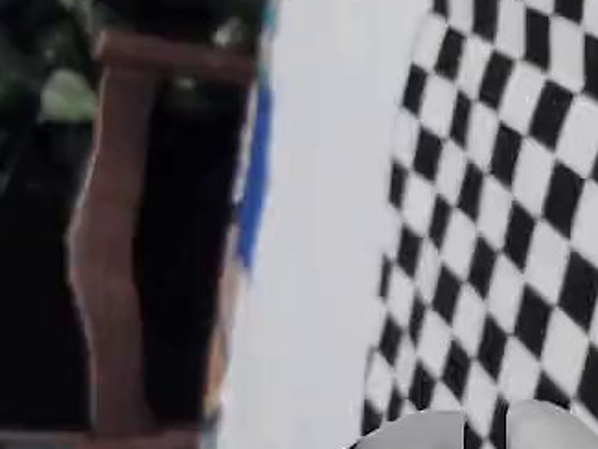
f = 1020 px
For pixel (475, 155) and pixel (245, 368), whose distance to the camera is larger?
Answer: Pixel (245, 368)
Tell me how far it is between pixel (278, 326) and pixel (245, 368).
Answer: 73 millimetres
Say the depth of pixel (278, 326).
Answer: 565 millimetres
